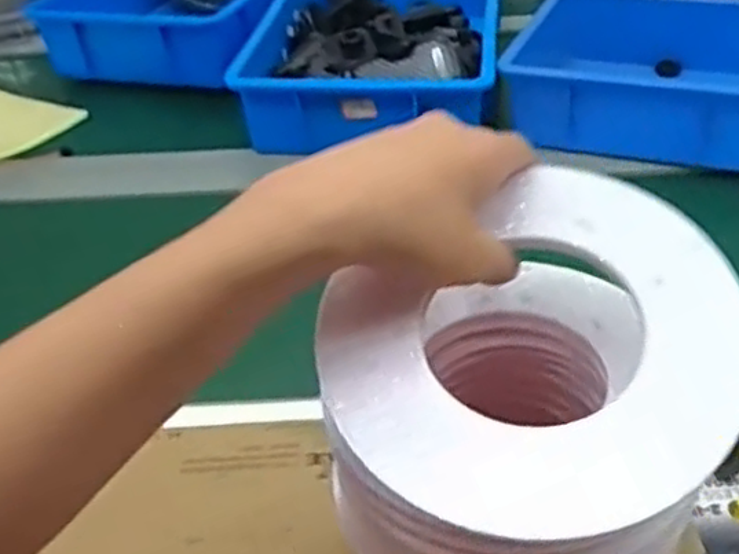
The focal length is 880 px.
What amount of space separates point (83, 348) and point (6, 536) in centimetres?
8.0

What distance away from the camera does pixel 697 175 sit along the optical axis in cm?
87.8

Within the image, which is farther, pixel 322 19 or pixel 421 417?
pixel 322 19

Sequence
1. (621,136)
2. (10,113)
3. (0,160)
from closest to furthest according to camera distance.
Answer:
1. (621,136)
2. (0,160)
3. (10,113)

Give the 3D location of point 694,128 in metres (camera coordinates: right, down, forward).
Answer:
(0.322, -0.148, 0.850)

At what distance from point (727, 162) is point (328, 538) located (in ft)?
1.85

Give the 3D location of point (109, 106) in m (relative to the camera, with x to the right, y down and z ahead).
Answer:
(-0.321, -0.212, 1.104)

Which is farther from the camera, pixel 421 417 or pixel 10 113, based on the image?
pixel 10 113

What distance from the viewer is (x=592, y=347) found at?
50.9 cm

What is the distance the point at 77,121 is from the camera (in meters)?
1.06

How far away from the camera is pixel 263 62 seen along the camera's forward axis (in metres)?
0.99

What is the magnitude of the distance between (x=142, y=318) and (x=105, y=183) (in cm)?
63.6

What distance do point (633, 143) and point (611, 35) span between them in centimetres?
22.3

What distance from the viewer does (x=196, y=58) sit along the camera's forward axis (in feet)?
3.46

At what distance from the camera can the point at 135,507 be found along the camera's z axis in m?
0.59

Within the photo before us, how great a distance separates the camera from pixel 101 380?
13.71 inches

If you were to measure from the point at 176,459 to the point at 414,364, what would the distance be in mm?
282

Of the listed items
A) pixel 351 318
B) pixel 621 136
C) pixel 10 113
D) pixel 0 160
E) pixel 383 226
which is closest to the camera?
pixel 383 226

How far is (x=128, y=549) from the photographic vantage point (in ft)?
1.85

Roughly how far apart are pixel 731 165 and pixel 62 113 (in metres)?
0.77

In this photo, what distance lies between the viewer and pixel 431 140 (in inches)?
15.88

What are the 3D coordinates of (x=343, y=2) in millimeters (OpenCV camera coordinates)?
(-32, -355, 1127)

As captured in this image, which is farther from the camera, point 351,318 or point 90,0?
point 90,0
